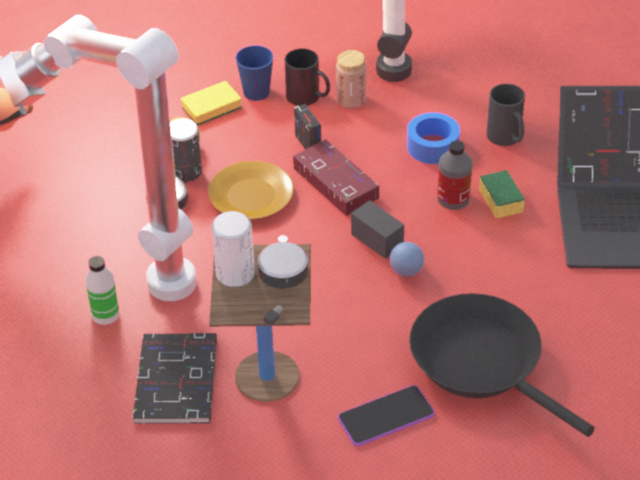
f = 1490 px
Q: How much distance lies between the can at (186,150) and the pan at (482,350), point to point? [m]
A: Estimated: 0.74 meters.
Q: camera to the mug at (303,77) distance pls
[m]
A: Somewhere near 3.20 meters.
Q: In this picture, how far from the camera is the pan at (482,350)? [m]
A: It's about 2.75 meters away.
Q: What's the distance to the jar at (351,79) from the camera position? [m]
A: Depth: 3.19 meters.
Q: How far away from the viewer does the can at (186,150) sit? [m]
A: Close to 3.03 meters.
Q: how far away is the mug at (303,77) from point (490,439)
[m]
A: Roughly 0.97 meters in a straight line.
